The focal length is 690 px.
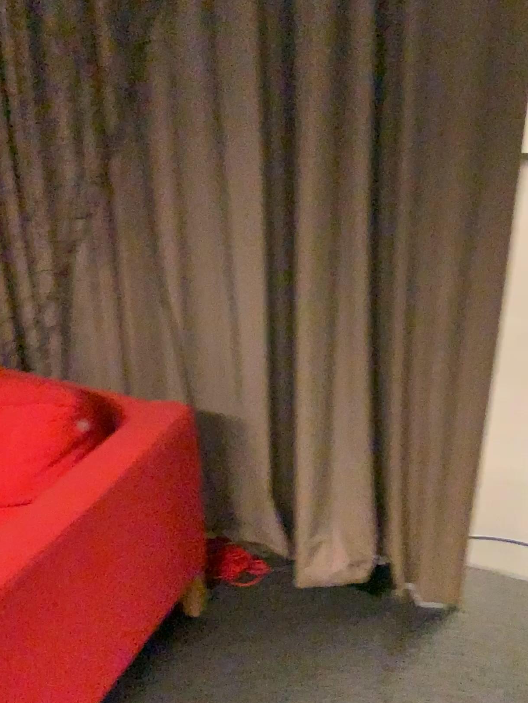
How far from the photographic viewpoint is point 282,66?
5.15 feet

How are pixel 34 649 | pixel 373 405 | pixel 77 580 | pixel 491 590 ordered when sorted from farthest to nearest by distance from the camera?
pixel 491 590
pixel 373 405
pixel 77 580
pixel 34 649

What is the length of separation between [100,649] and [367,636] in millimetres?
709

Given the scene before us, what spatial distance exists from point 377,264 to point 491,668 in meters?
1.03

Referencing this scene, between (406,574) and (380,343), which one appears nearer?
(380,343)

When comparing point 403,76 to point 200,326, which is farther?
point 200,326

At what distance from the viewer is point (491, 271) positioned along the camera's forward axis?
152cm

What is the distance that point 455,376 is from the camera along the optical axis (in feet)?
5.41

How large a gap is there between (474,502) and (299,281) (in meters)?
1.14

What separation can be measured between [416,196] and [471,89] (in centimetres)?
24

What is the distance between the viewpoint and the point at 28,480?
151 centimetres

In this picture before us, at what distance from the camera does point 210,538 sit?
2127 millimetres

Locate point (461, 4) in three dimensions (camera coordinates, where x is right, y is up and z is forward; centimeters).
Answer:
(38, 67, 132)

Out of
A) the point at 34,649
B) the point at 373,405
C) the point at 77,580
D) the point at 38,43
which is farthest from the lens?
the point at 373,405

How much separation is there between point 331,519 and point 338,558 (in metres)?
0.13

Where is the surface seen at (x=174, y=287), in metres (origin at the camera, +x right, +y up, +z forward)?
(-0.24, 0.17, 1.83)

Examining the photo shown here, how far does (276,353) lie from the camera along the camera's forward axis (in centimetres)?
186

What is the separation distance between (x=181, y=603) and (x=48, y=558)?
2.36 ft

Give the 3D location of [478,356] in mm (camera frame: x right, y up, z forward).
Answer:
(495, -11, 1607)

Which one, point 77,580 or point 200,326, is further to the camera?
point 200,326

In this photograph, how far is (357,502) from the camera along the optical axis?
194cm

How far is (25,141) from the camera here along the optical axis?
5.76 ft

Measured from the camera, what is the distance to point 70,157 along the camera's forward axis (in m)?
1.71
